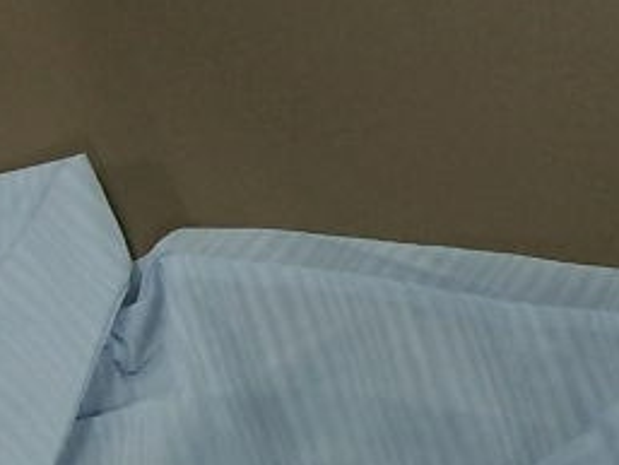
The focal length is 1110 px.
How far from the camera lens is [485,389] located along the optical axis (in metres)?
0.296

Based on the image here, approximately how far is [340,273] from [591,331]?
72mm

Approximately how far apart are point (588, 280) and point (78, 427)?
154 millimetres

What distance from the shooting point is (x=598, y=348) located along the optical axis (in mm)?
285

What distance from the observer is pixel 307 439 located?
0.313m

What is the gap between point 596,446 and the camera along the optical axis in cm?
28.3

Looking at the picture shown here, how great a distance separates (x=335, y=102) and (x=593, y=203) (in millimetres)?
80

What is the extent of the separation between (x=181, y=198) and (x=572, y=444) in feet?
0.436

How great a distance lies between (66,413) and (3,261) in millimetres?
51

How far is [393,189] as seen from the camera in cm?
31.3

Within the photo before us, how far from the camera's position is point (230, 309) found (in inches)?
12.67

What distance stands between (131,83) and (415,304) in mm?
113

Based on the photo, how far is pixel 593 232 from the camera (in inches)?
11.48

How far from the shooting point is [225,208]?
0.331m

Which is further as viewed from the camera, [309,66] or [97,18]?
[97,18]

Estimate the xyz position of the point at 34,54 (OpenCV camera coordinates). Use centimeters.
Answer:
(-8.6, -5.6, 35.9)

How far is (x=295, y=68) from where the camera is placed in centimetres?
32.7

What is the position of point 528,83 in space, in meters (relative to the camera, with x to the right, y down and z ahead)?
(0.060, -0.041, 0.301)

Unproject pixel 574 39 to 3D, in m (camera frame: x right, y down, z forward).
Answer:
(0.073, -0.053, 0.298)
